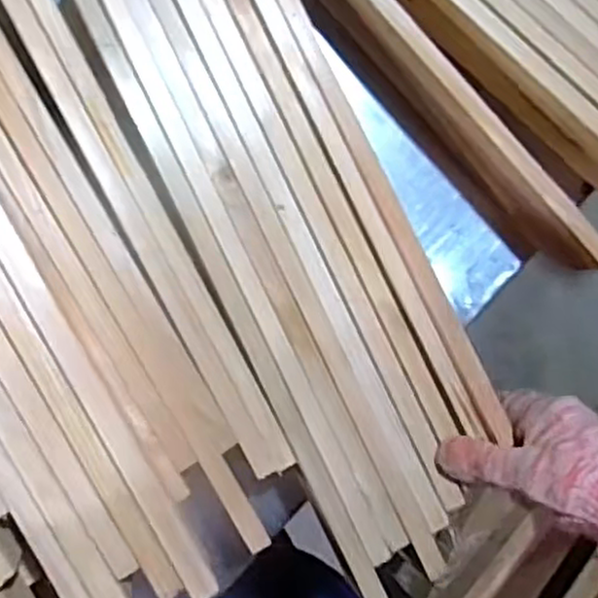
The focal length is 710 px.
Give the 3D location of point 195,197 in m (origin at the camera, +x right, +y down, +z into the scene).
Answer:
(-0.070, -0.069, 0.473)

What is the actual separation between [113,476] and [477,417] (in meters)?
0.247

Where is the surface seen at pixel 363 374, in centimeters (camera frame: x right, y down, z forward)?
(4.2, 5.0, 49.4)

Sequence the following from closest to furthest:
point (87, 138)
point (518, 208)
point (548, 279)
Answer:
point (87, 138) < point (518, 208) < point (548, 279)

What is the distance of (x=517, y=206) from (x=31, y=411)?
37.6 cm

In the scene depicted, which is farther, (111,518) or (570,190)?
(570,190)

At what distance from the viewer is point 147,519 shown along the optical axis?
0.406 metres

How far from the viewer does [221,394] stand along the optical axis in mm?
474

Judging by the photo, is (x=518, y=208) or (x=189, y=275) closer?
(x=189, y=275)

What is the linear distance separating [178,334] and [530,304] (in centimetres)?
109.5

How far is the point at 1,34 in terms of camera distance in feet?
1.473

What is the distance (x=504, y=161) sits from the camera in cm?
52.9

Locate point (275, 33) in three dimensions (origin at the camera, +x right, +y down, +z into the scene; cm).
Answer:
(-1.7, -18.5, 48.3)

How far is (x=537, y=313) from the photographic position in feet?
4.692

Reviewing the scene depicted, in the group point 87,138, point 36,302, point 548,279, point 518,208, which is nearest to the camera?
point 36,302

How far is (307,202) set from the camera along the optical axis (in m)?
0.487

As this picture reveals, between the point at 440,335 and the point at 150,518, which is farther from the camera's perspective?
the point at 440,335

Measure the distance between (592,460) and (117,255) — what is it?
32.6cm

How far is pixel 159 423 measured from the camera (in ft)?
1.527

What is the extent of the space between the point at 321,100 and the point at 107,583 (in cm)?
33.2

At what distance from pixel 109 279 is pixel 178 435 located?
0.111m

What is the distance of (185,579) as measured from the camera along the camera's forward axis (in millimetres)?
408

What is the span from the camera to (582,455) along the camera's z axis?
463 mm
